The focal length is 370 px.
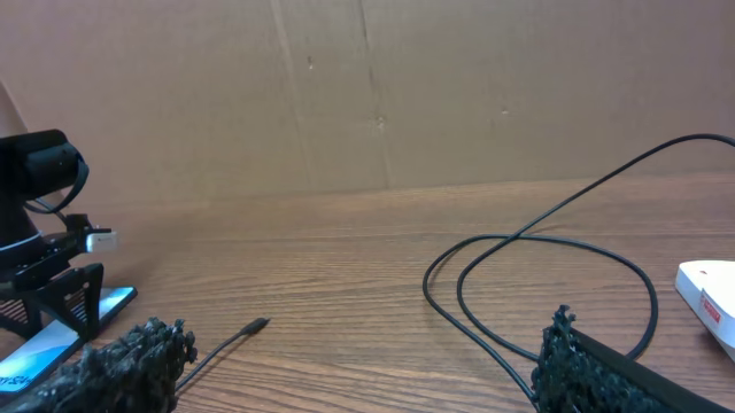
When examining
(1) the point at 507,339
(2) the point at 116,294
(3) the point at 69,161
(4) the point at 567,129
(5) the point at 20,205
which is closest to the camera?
(1) the point at 507,339

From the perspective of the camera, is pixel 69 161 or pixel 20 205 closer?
pixel 20 205

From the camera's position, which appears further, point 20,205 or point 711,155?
point 711,155

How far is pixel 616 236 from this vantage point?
0.415 m

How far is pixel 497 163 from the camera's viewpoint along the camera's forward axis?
58.7 cm

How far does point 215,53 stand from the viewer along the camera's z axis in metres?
0.637

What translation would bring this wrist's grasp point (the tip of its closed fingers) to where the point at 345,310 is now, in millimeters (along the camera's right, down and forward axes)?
(-20, 75, 293)

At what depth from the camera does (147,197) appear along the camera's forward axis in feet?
2.712

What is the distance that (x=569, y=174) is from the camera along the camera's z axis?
0.565 meters

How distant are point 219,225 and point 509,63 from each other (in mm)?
527

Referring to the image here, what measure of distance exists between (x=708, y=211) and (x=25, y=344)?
0.795m

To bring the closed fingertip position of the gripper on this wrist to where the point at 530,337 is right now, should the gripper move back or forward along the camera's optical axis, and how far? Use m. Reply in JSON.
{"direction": "forward", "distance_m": 0.219}

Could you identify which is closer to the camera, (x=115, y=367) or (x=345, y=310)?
(x=115, y=367)

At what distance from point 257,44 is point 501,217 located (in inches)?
18.44

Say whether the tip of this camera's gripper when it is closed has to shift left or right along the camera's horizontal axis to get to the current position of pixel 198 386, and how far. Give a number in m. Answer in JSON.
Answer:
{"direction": "left", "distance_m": 0.149}

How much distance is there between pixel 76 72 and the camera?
73.3 centimetres

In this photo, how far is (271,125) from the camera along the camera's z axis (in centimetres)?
66.7

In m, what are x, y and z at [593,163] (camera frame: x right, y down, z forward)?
(0.339, -0.061, 0.548)

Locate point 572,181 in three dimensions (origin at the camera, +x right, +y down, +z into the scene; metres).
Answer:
(0.311, -0.034, 0.554)

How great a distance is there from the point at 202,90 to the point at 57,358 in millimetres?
469

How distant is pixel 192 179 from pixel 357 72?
0.421 m

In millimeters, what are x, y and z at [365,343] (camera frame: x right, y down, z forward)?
(2, 127, 342)

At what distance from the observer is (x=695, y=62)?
464mm

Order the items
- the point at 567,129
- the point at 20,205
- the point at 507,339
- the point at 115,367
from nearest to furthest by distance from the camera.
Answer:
1. the point at 115,367
2. the point at 507,339
3. the point at 20,205
4. the point at 567,129

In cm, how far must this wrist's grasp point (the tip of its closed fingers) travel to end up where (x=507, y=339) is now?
26.6

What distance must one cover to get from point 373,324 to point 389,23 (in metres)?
0.422

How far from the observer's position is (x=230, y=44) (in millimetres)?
622
